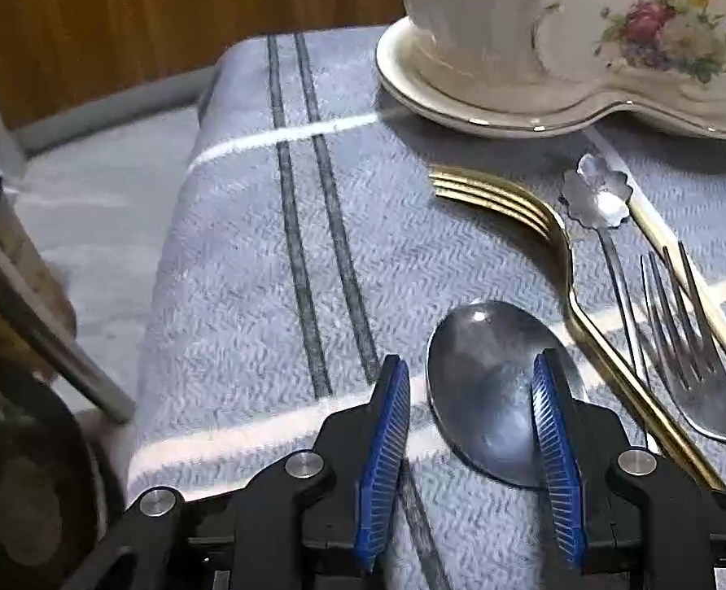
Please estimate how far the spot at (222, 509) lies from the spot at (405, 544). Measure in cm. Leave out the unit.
5.1

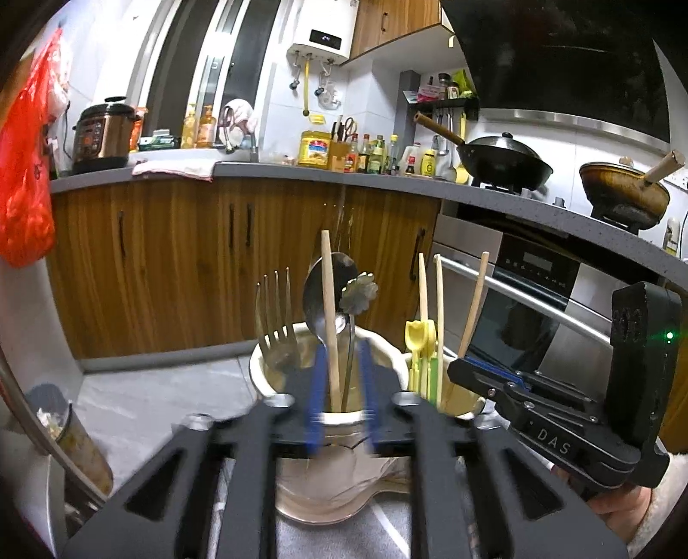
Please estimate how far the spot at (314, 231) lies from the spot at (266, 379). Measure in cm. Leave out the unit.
95.4

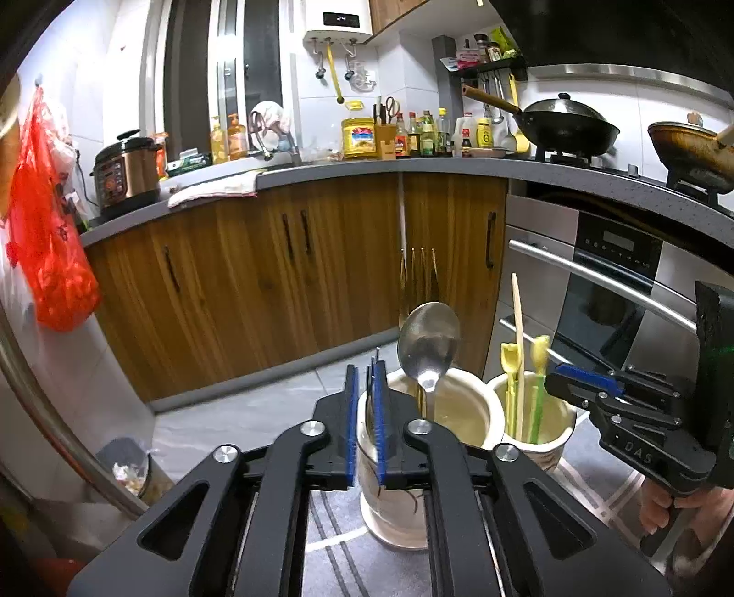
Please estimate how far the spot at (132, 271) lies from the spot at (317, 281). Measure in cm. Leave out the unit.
66.2

